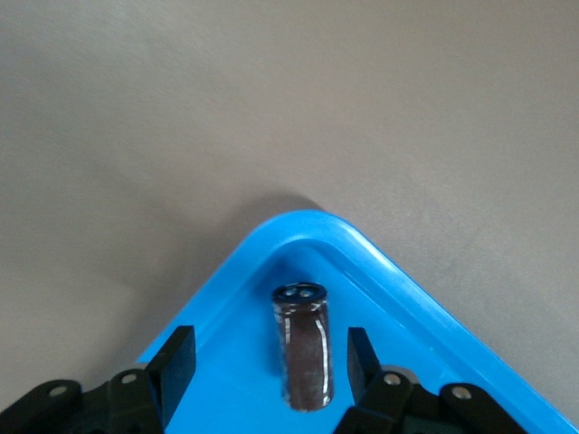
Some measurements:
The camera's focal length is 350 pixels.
[request] the dark cylindrical capacitor at pixel (303, 353) how wide
Measure in mm. Tell me briefly.
[reply] The dark cylindrical capacitor at pixel (303, 353): about 24 mm.
[request] I'm curious how long the dark cylindrical capacitor at pixel (303, 353) is. Measure in mm. Tell me briefly.
[reply] 63 mm, roughly.
[request] Looking at this photo, what's the depth of the dark cylindrical capacitor at pixel (303, 353), in mm? Answer in a sentence.
[reply] It's roughly 170 mm from the lens.
